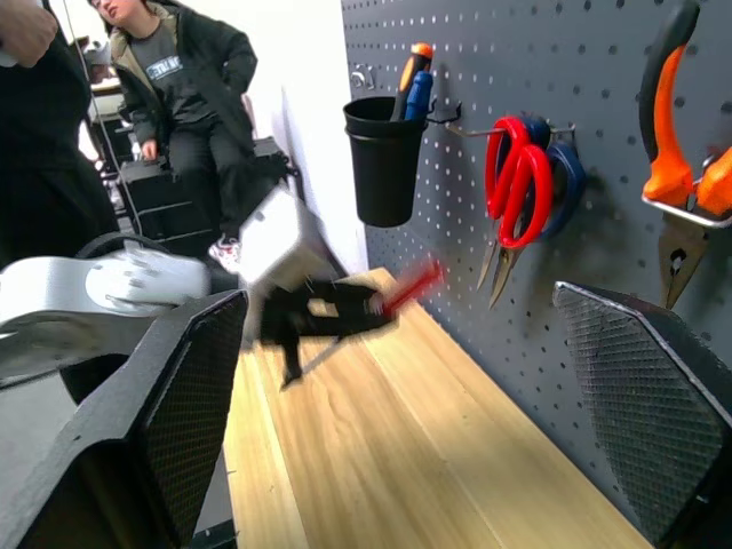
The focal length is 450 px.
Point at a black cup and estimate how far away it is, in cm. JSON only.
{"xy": [384, 145], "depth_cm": 42.9}
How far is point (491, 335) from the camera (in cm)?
52.7
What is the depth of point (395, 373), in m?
0.533
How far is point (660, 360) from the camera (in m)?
0.069
